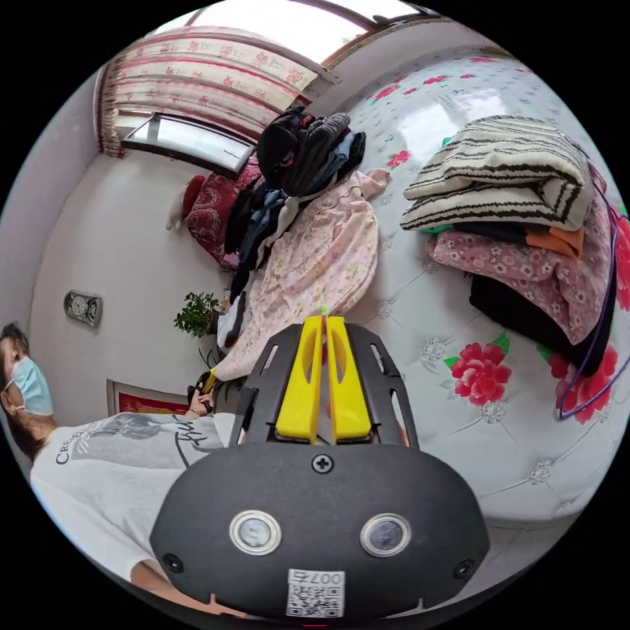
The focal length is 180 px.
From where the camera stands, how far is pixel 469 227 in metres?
0.152

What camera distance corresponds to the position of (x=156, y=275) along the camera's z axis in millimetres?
1316

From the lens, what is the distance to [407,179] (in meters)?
0.324

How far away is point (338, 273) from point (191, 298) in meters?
1.360

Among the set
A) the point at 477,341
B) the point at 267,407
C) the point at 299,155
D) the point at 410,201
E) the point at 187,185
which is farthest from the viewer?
the point at 187,185

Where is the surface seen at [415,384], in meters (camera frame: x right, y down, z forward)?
(0.145, 0.091, 0.238)

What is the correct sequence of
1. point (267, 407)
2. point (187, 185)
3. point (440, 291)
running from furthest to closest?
point (187, 185)
point (440, 291)
point (267, 407)

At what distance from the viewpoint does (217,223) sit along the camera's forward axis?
1.324m

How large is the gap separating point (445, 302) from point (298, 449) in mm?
275

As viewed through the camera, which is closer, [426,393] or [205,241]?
[426,393]

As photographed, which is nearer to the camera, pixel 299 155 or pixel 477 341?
pixel 477 341

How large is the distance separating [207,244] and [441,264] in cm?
191.4

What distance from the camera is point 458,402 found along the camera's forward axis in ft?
0.597

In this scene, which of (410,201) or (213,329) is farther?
(213,329)

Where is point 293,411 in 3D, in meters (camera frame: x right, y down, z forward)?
(-0.009, 0.034, 0.065)

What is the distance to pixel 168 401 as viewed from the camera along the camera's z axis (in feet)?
4.844

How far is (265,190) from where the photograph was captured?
802 mm

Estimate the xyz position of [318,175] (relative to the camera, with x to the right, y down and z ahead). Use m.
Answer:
(0.011, -0.563, 0.583)

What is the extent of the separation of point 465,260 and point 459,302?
0.075 m

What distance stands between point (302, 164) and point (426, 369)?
763 mm

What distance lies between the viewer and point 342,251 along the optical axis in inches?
17.10

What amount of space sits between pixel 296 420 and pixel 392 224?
1.334 feet

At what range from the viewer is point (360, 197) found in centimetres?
41.7
